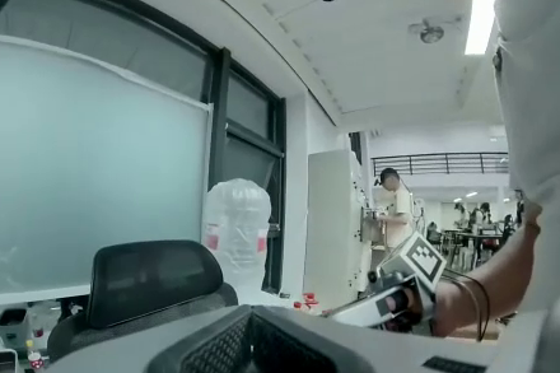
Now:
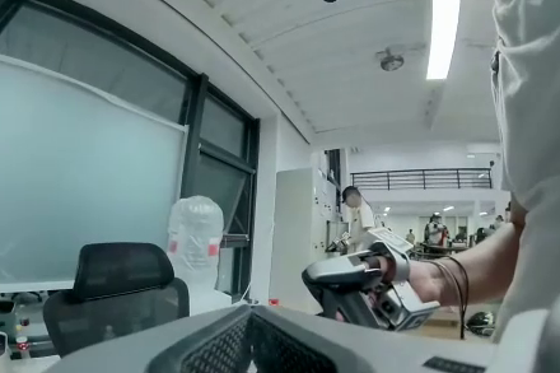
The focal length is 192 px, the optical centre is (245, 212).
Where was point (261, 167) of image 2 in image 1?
[290, 150]
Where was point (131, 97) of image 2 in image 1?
[148, 74]
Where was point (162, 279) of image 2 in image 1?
[209, 283]
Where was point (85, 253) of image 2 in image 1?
[103, 257]
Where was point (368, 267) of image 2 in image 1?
moved
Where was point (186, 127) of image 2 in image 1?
[210, 107]
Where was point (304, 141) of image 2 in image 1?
[331, 123]
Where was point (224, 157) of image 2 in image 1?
[252, 139]
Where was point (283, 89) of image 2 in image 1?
[309, 66]
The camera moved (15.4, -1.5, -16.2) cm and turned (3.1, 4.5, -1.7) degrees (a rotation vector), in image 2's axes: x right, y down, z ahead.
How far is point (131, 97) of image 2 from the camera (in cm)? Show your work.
In image 1: (148, 74)
Lens distortion: too large to triangulate
Estimated depth ≈ 121.1 cm
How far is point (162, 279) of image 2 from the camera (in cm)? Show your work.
In image 1: (209, 283)
Lens distortion: too large to triangulate
Estimated depth ≈ 65.6 cm
